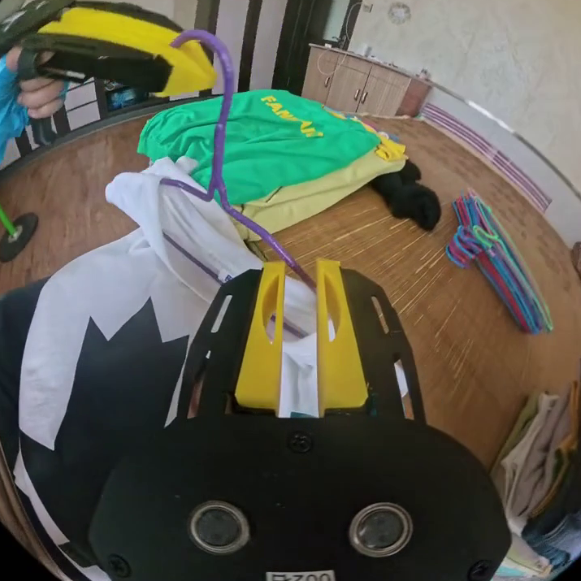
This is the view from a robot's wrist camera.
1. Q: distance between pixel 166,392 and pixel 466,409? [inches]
19.4 in
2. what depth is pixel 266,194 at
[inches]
17.6 in
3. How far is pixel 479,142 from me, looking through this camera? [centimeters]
134.0 cm
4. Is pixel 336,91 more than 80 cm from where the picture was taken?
Yes
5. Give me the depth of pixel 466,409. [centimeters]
32.6 cm
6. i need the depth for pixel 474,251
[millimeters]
469 mm
